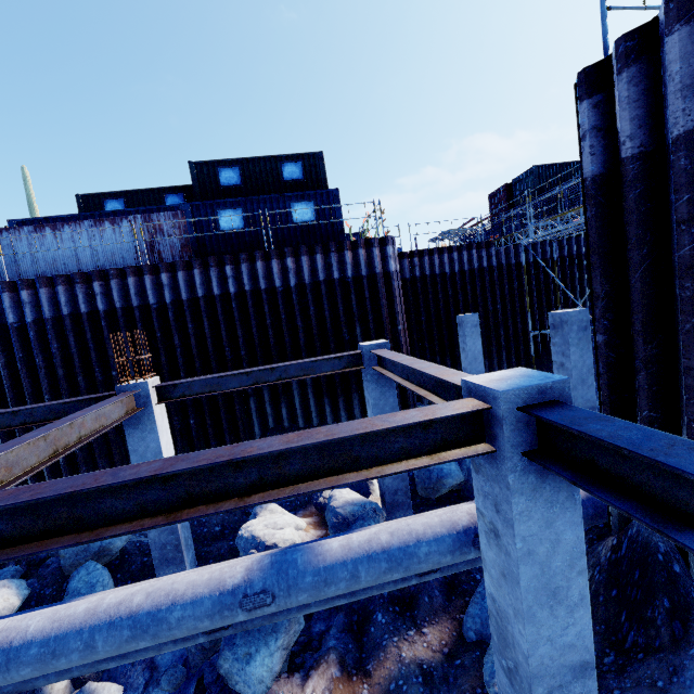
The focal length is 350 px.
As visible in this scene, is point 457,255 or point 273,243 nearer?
point 273,243

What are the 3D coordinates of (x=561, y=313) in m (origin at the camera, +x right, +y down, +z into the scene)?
(5.21, -0.80, 8.44)

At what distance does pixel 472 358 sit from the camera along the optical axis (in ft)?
43.9

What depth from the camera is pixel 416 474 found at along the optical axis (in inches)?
377

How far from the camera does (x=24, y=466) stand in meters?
3.99

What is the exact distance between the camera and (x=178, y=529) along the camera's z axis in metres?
7.19

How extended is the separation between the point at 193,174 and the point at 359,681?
58.8 ft

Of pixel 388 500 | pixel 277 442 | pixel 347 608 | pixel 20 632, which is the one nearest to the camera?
pixel 277 442

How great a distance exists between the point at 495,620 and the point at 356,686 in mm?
3572

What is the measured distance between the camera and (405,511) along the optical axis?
7969mm

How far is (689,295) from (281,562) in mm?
5632

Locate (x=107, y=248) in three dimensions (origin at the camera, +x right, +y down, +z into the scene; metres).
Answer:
(-8.95, -3.67, 12.99)

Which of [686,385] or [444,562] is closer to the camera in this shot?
[686,385]

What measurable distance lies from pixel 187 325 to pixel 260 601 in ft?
29.3

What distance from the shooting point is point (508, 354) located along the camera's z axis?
17.8 metres

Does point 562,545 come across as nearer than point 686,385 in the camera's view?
Yes

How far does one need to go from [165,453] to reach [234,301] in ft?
18.7

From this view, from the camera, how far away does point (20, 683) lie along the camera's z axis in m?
4.63

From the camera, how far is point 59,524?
244 cm

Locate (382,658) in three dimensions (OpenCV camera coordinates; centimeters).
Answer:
(57, 503, 559)

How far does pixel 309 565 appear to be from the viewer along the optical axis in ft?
15.3

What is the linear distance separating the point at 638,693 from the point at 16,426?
1024 cm

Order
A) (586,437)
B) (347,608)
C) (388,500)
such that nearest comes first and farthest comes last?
1. (586,437)
2. (347,608)
3. (388,500)
